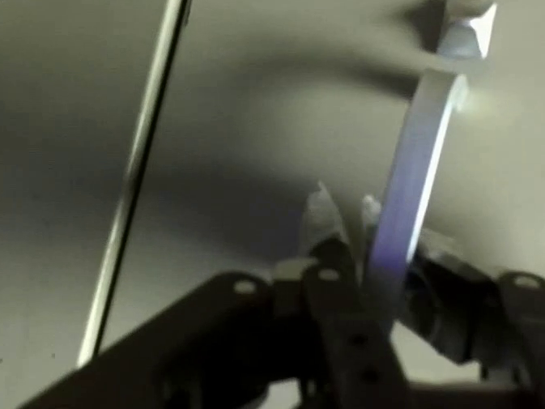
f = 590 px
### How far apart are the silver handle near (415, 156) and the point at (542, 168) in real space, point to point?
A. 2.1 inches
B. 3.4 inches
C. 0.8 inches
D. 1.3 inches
A

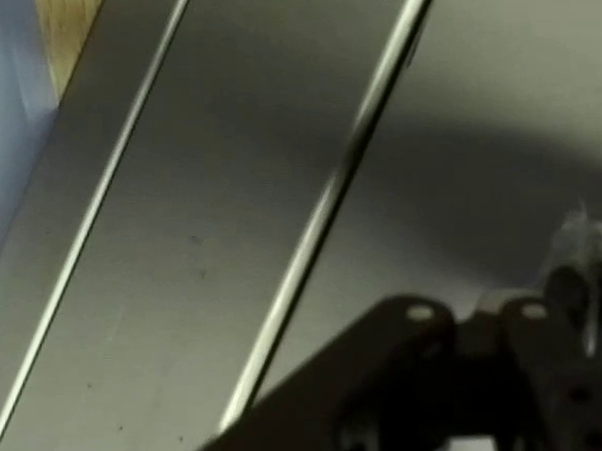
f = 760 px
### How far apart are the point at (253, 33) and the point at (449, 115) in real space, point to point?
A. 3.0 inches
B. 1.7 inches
A

